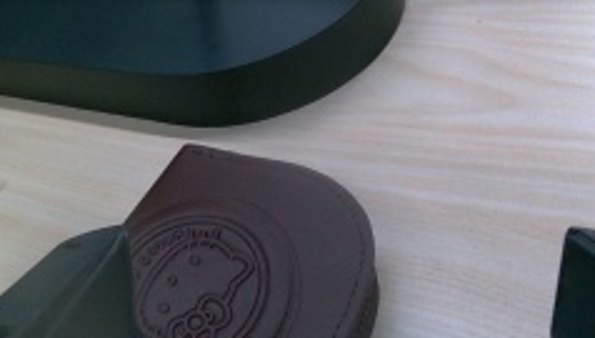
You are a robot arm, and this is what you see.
Q1. Check whether the distance from the camera to the spot at pixel (x=351, y=251) exceeds 11 cm.
A1. Yes.

Q2. Locate the pouch and estimate the distance from the camera (centimeters).
A2. (x=253, y=296), 14.8 cm

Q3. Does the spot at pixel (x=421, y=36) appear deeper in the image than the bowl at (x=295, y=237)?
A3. Not visible.

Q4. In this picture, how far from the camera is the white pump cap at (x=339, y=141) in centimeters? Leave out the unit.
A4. Not visible.

